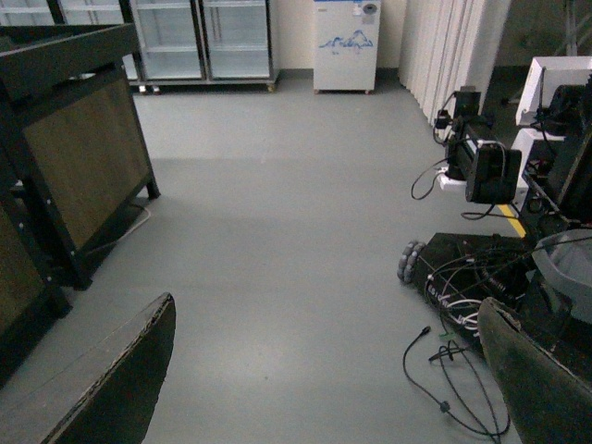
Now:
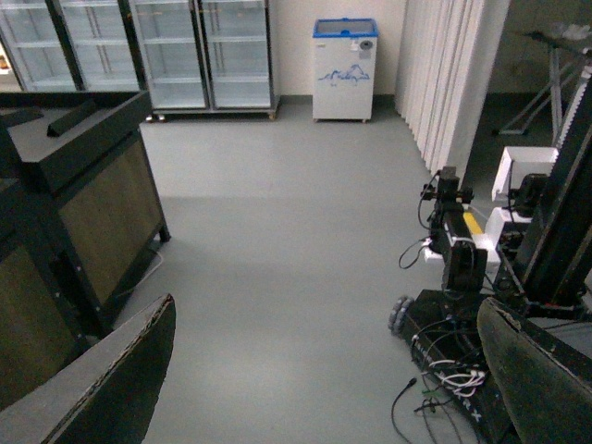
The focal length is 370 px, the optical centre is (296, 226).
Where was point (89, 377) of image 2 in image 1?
on the gripper
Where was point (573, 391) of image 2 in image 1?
on the gripper
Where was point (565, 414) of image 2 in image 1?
on the gripper
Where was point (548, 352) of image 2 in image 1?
on the gripper
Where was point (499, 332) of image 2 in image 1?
on the gripper
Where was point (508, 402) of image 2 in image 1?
on the gripper
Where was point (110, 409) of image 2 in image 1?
on the gripper
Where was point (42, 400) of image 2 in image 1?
on the gripper
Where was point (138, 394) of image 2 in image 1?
on the gripper
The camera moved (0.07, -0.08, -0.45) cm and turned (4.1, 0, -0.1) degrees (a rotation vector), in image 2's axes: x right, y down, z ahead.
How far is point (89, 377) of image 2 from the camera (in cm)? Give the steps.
Match in image 1: it moves with the camera, so can't triangulate
Estimated depth ≈ 6.8 cm
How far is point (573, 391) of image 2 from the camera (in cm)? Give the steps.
Match in image 1: it moves with the camera, so can't triangulate
Estimated depth ≈ 7.1 cm
